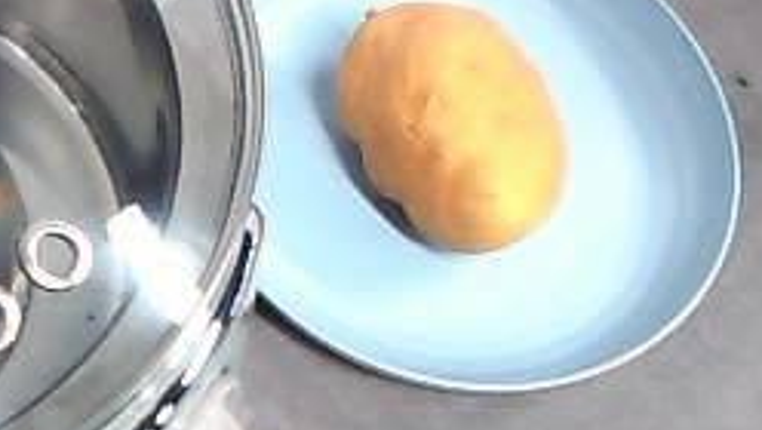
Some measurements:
Please tell me how long the potato is.
About 3.4 inches.

i need the depth for the plate
About 18.8 inches.

Grasp planning: width of the potato?
About 2.4 inches.

i need the depth for the potato
About 17.5 inches.

